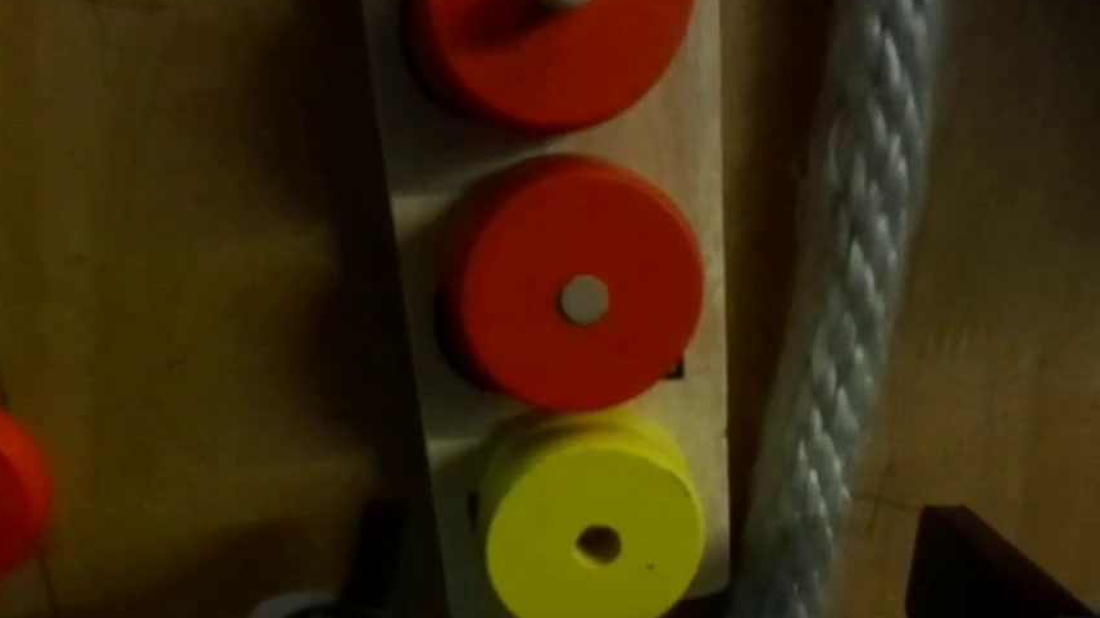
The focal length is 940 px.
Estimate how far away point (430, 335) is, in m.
0.16
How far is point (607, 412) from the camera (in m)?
0.16
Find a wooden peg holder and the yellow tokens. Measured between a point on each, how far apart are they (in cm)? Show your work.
Wooden peg holder: at (707, 421), depth ~ 16.6 cm
Yellow tokens: at (594, 591), depth ~ 15.5 cm
Gap in the image plane ~ 3.5 cm
Depth gap = 16.6 - 15.5 = 1.1 cm
Distance = sqrt(gap in the image plane**2 + depth gap**2) = sqrt(3.5**2 + 1.1**2) = 3.7 cm
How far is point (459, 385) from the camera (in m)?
0.16
